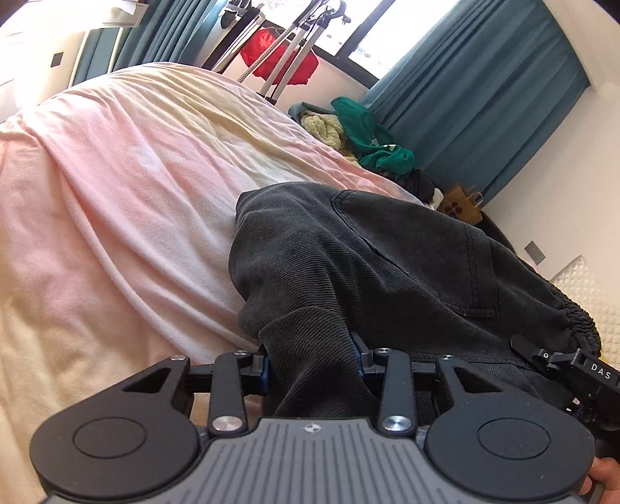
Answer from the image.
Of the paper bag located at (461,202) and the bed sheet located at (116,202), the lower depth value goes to the bed sheet.
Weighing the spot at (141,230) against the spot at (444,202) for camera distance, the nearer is the spot at (141,230).
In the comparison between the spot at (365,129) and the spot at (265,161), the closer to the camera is the spot at (265,161).
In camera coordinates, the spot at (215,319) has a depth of 21.3 cm.
